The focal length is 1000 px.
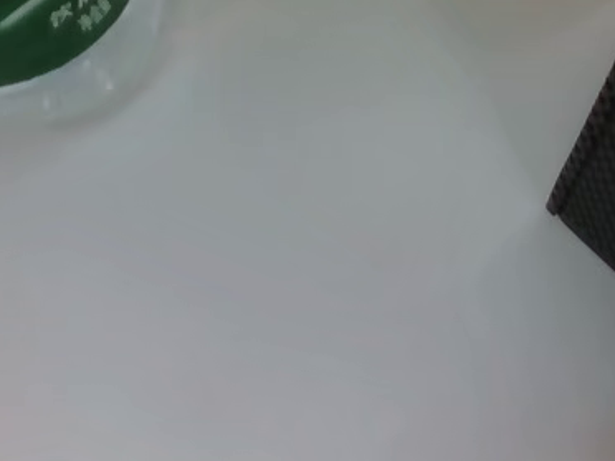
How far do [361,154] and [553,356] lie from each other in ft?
0.190

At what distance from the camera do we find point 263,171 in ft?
0.704

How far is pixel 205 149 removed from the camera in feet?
0.712

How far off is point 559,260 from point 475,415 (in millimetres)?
36

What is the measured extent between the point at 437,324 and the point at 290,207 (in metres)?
0.040

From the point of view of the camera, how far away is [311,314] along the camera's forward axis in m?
0.205

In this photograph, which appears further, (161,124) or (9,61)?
(161,124)

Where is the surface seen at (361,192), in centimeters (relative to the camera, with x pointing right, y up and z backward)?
(1.1, 0.8, -21.2)

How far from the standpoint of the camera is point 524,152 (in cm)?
21.1

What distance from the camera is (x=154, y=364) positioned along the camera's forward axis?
0.205 metres

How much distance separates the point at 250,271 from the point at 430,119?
0.051 m

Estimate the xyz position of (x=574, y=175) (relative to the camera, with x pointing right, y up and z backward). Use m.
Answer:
(0.049, 0.010, -0.181)

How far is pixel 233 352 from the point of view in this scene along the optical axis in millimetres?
205

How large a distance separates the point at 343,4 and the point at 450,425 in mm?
95

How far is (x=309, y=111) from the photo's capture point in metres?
0.218

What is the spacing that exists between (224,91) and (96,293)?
50mm

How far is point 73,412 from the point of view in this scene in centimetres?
20.4

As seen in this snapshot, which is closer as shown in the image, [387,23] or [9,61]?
[9,61]

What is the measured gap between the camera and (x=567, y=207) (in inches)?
7.73

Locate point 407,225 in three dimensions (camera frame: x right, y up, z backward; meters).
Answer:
(0.021, 0.001, -0.209)
